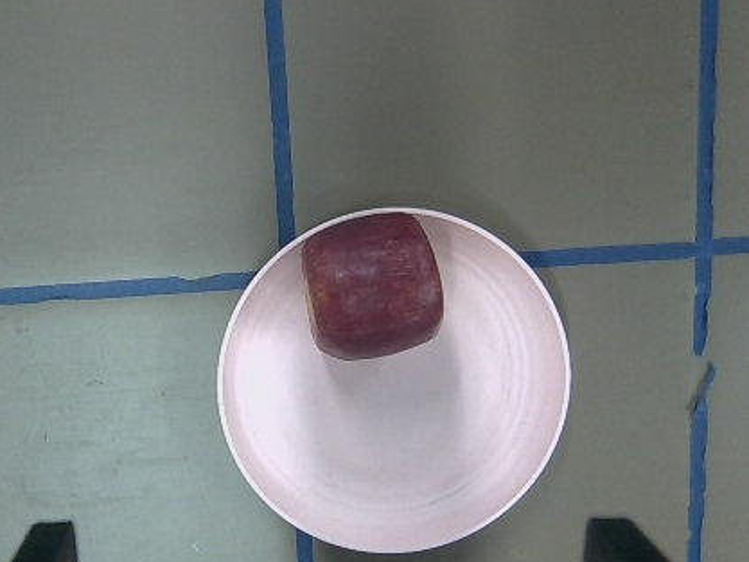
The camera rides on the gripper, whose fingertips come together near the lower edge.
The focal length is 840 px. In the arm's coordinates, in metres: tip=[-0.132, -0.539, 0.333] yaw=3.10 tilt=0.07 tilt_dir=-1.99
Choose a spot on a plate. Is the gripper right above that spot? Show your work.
Plate: pixel (399, 453)
Where the gripper would land: (287, 325)
Offset right in the image ≈ 0.065 m
Offset up in the image ≈ -0.078 m
Image right, in the arm's axes = (cos(yaw), sin(yaw)) = (cos(3.10), sin(3.10)) = (-0.999, 0.042)
Image up, in the arm's axes = (-sin(yaw), cos(yaw)) = (-0.042, -0.999)
Move = offset right × image right + offset up × image up = 0.065 × (-0.999, 0.042) + (-0.078) × (-0.042, -0.999) = (-0.062, 0.081) m
Goal = tip + move = (-0.132, -0.539) + (-0.062, 0.081) = (-0.194, -0.458) m
Distance to move = √((-0.062)² + 0.081²) = 0.102 m
Lined up (within 0.02 m)? 0.102 ≥ 0.02, so no
